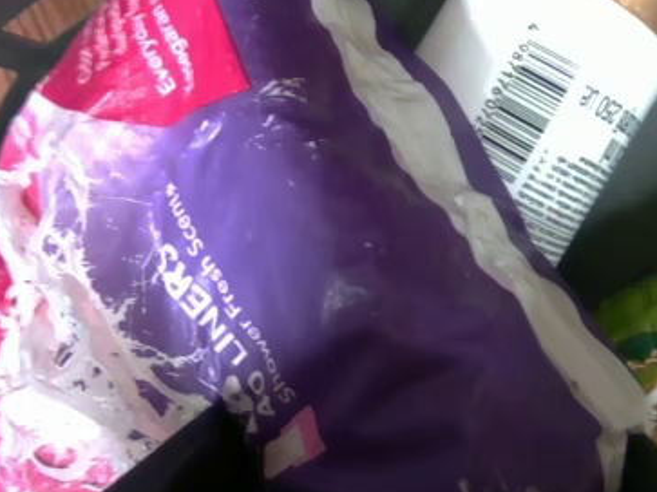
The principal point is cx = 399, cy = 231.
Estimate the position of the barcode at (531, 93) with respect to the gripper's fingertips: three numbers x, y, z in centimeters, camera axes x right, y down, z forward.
(2.6, -6.0, 1.7)
